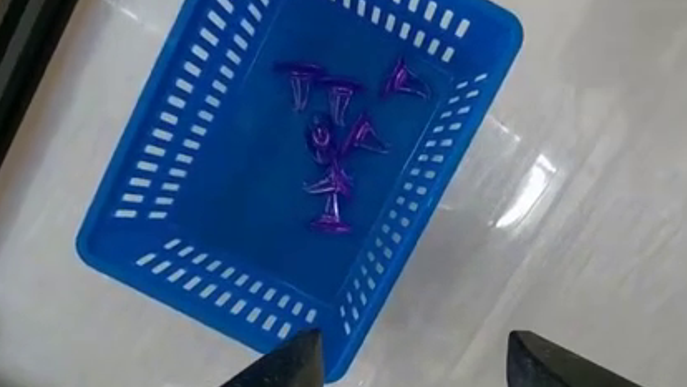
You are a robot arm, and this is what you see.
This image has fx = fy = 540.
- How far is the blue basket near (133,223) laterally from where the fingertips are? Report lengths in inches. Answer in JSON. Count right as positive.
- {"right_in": -4.2}
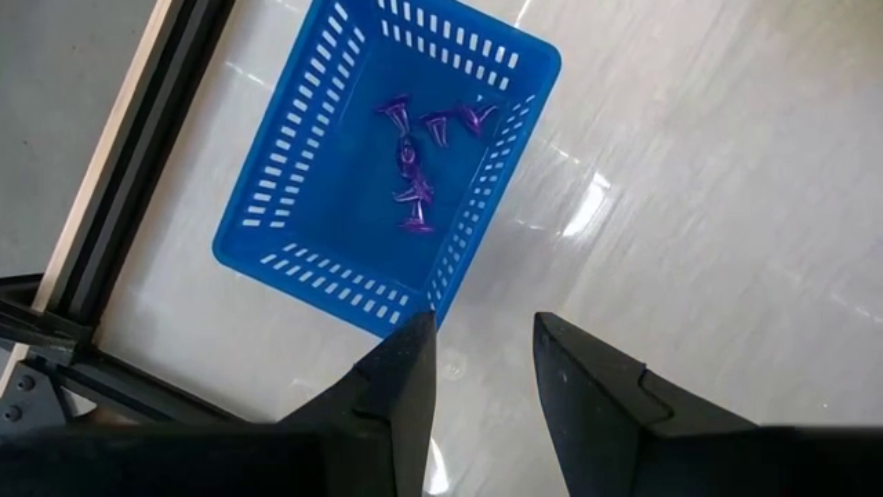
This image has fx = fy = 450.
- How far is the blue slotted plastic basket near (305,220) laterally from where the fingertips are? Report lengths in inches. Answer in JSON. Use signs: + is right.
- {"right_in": -3.6}
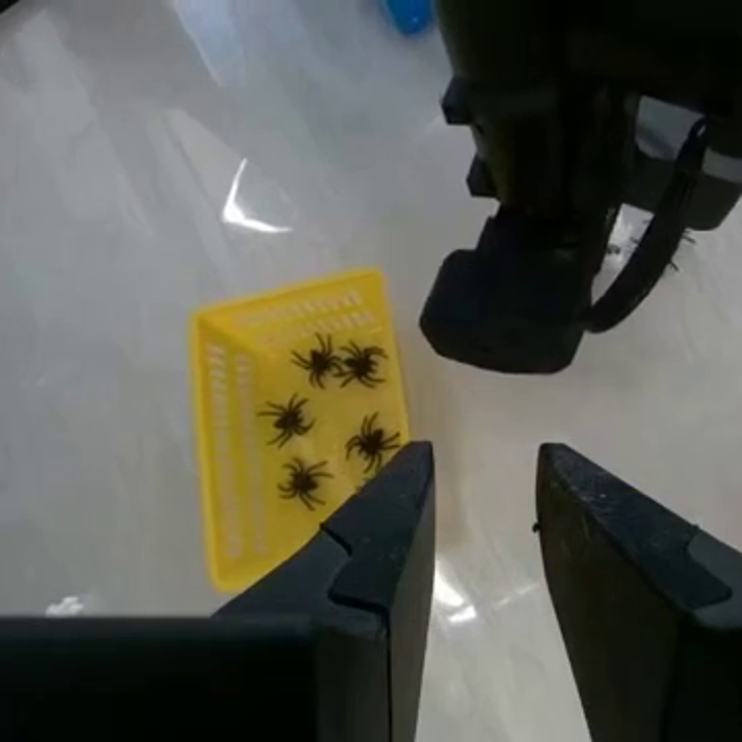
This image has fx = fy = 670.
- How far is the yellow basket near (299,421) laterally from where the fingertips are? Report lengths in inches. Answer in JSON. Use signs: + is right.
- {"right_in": -3.6}
